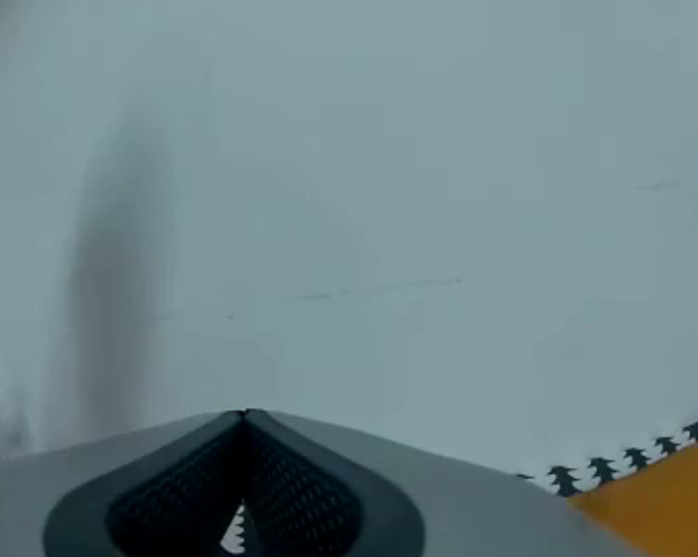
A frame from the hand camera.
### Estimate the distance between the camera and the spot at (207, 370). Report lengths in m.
0.446m

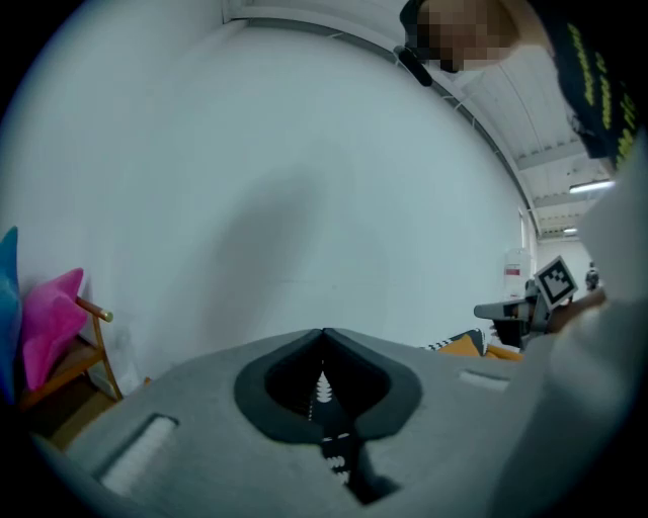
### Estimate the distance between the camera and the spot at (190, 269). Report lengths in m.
0.361m

